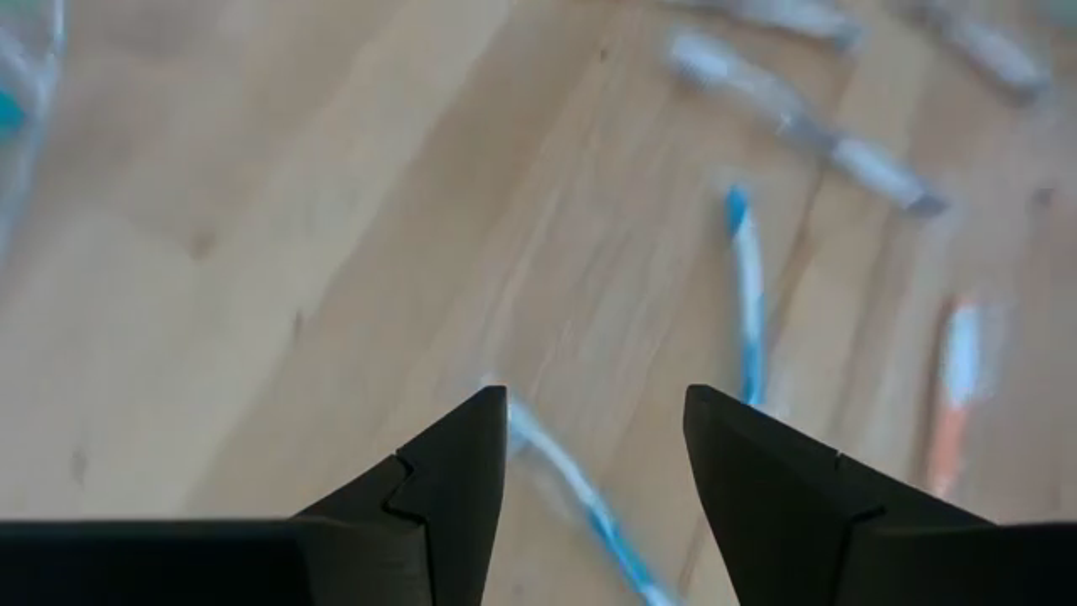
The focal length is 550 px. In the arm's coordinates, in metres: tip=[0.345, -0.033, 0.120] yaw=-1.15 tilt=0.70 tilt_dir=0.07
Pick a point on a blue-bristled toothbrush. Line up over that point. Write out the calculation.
Blue-bristled toothbrush: at (529, 436)
Going straight down, the gripper lands at: (484, 440)
Error right in the picture ≈ 0.018 m
Error up in the picture ≈ 0.002 m
Picture right, in the arm's axes = (cos(yaw), sin(yaw)) = (cos(-1.15), sin(-1.15)) = (0.408, -0.913)
Picture up, in the arm's axes = (-sin(yaw), cos(yaw)) = (0.913, 0.408)
Move = error right · picture right + error up · picture up = 0.018 · (0.408, -0.913) + 0.002 · (0.913, 0.408) = (0.009, -0.016) m
New position = tip + move = (0.345, -0.033) + (0.009, -0.016) = (0.354, -0.049) m
Length of the move = √(0.009² + (-0.016)²) = 0.018 m
Lined up before moving (within 0.02 m)? 0.018 < 0.02, so yes
